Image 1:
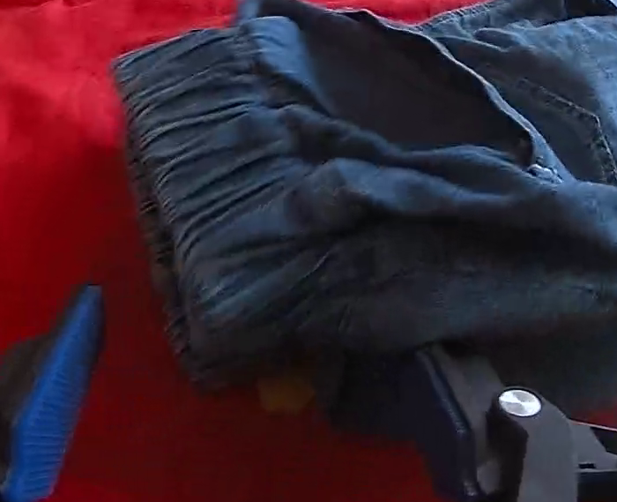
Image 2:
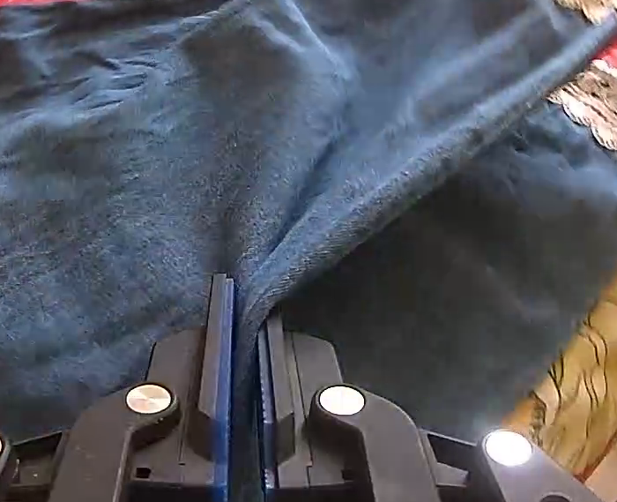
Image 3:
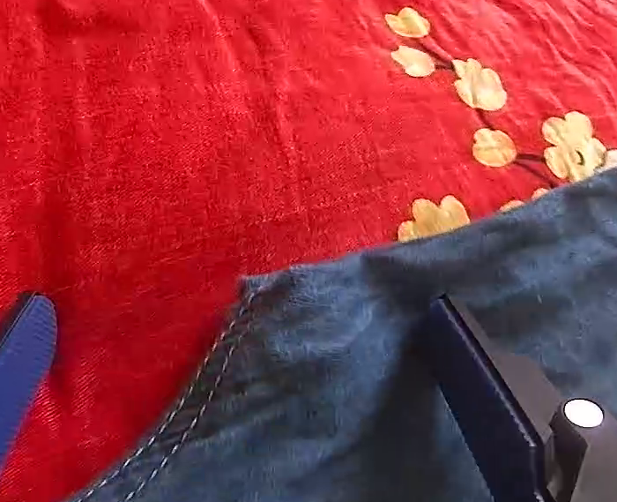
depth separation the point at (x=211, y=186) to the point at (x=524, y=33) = 5.8 cm.
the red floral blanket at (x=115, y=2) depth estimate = 13.7 cm.
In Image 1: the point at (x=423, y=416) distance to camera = 9.4 cm.
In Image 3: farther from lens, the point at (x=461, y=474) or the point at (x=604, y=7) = The point at (x=604, y=7).
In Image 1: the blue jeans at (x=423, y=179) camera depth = 11.4 cm.
